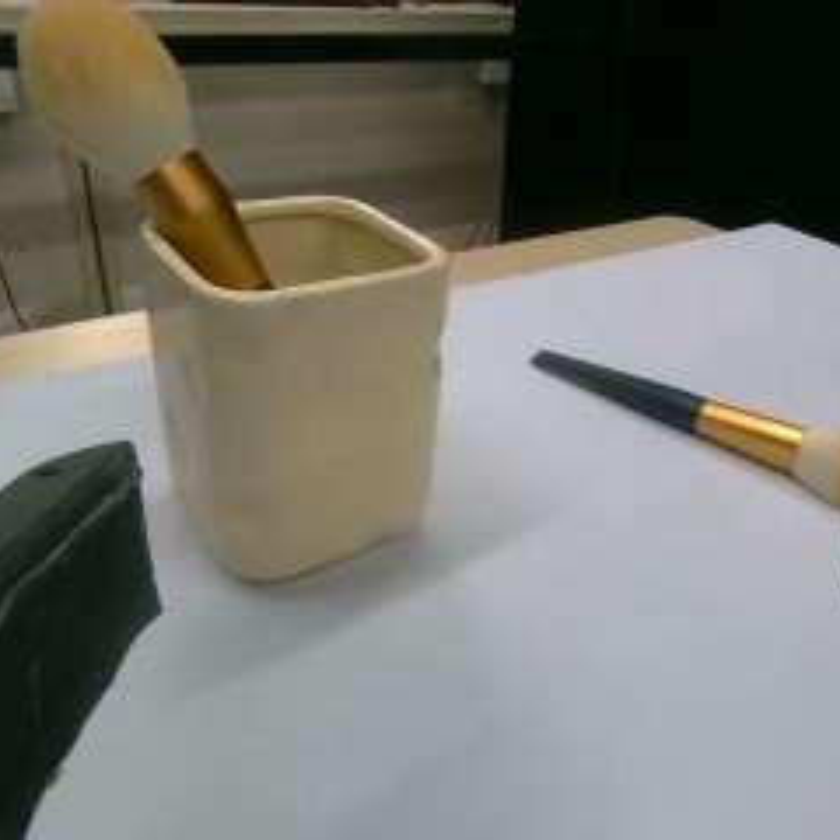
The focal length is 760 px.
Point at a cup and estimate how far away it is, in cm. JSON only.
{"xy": [295, 365], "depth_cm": 21.4}
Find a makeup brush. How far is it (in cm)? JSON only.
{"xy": [817, 456], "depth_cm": 32.2}
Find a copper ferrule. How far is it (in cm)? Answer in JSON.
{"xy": [183, 194], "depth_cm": 22.8}
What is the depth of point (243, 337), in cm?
20.5
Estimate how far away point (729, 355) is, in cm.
44.1
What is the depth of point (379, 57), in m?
1.181
